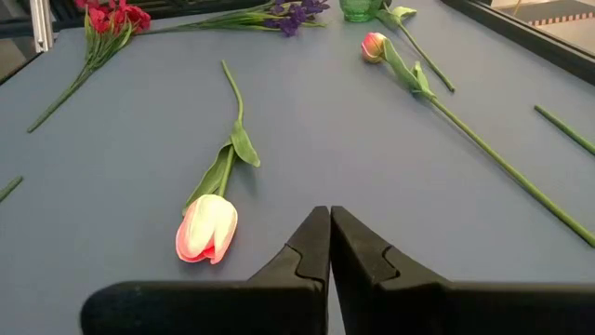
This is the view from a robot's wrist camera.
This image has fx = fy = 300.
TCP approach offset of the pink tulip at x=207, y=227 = 3 inches
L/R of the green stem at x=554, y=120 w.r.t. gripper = right
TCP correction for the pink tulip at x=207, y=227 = 3 inches to the left, 2 inches down
